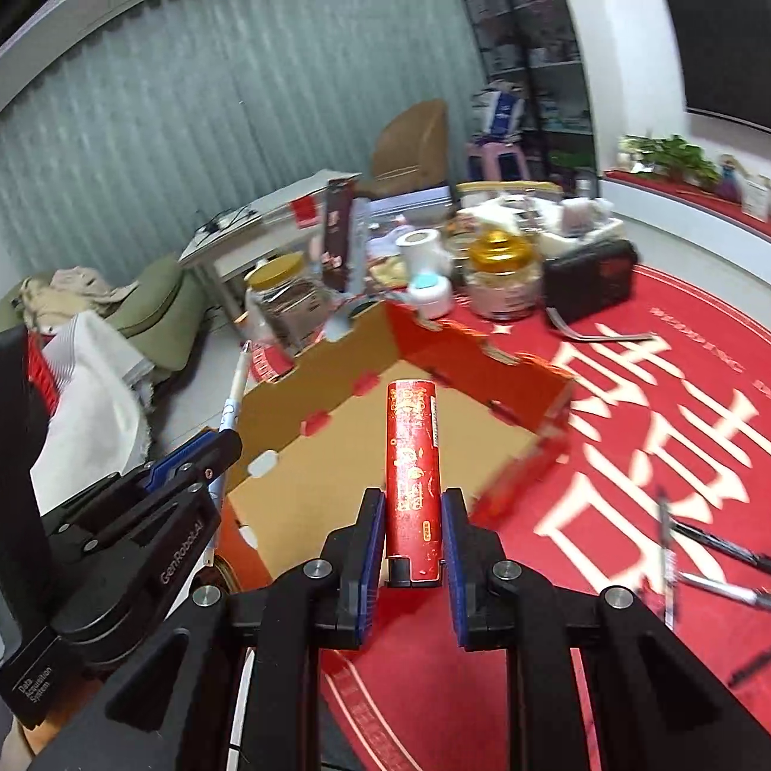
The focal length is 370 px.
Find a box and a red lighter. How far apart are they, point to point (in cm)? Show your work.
Box: at (503, 408), depth ≈ 35.6 cm
Red lighter: at (414, 531), depth ≈ 11.0 cm
Difference across the image ≈ 9.7 cm
Depth difference = 35.6 - 11.0 = 24.6 cm
Total distance = √(difference across the image² + depth difference²) = √(9.7² + 24.6²) = 26.4 cm
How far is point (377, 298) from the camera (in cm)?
60.0
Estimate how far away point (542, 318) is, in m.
0.467
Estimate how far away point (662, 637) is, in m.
0.047
